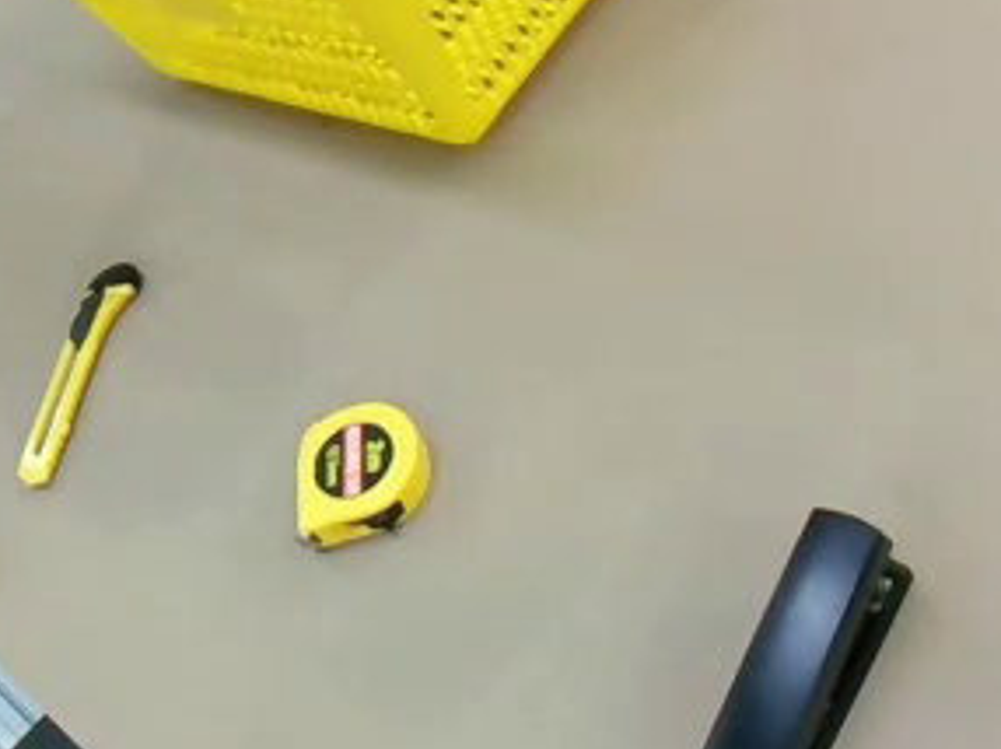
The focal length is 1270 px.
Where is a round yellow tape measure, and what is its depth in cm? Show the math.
Pixel: (362, 463)
Opposite edges: (364, 404), (364, 537)
Size in the image = 537 - 404 = 133 px
Actual size ≈ 6.1 cm
Depth = focal length * actual size / size in the image = 1270 * 6.1 / 133 = 58.2 cm
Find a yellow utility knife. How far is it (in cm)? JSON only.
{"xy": [113, 288], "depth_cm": 70.9}
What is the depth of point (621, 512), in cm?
50.2
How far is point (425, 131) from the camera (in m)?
0.636
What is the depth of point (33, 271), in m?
0.777
